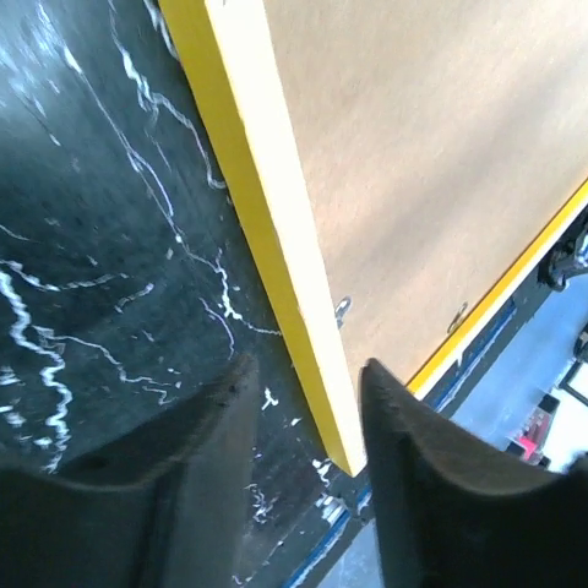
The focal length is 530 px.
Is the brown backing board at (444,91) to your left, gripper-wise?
no
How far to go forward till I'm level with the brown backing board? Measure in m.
Something like 0.121 m.
